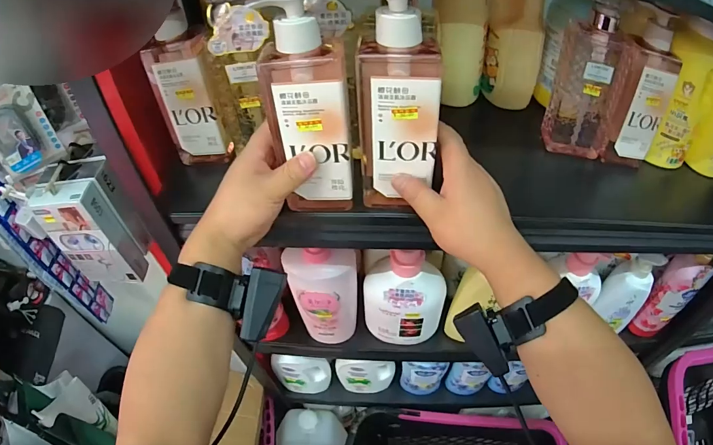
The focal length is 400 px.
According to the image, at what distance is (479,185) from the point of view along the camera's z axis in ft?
1.146

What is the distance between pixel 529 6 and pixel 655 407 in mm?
446

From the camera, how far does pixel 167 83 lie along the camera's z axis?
0.386m

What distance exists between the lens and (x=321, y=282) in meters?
0.551

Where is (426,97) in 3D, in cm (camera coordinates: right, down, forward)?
(5.6, -10.2, 31.3)

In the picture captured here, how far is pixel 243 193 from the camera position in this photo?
0.347 meters

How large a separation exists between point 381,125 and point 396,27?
8.7 centimetres

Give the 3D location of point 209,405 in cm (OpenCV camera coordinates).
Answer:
(-13.2, 16.3, 31.8)

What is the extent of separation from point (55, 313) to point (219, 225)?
2.595 ft

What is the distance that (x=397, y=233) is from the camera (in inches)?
17.09

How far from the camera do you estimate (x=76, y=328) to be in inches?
33.14

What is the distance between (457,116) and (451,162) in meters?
0.214

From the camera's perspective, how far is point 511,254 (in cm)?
32.6

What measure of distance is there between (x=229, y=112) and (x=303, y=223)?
0.493 feet

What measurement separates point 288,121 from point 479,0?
11.18 inches

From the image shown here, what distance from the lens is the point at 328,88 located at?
310 mm

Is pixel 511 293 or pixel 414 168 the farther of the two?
pixel 414 168

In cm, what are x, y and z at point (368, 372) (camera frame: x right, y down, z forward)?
(2.8, 32.8, 84.0)

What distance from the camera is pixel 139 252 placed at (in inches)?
20.14
